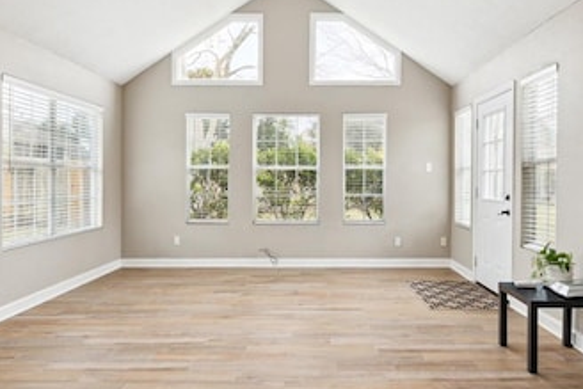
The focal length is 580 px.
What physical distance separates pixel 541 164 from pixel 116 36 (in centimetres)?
437

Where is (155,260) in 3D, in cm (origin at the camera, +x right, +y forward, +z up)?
(-181, 789, -89)

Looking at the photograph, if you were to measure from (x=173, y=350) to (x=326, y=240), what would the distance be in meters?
4.09

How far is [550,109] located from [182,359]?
329 cm

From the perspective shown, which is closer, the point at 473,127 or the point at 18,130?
the point at 18,130

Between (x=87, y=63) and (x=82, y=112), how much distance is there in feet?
1.80

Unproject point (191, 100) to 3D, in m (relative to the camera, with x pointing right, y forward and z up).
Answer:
(-1.32, 7.88, 1.25)

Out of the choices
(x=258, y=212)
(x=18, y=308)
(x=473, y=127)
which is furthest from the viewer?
(x=258, y=212)

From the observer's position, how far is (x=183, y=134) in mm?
7867

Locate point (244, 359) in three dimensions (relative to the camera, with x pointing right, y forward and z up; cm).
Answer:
(-30, 371, -106)

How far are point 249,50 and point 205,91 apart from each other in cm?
81

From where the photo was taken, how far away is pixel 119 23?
5950 mm

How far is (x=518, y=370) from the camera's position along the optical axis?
11.1 feet

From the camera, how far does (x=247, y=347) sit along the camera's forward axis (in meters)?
4.00

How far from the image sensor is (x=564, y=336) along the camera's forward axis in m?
3.86

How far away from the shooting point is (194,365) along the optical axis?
11.9 ft

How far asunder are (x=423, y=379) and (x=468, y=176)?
13.4 feet

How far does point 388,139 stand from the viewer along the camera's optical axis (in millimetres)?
7763

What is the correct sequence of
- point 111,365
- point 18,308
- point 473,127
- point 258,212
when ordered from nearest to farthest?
point 111,365
point 18,308
point 473,127
point 258,212

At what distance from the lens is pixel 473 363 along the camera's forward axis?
140 inches

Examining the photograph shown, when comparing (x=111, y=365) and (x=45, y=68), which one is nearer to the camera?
(x=111, y=365)

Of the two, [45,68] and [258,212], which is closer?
[45,68]

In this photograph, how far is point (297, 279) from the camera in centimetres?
677
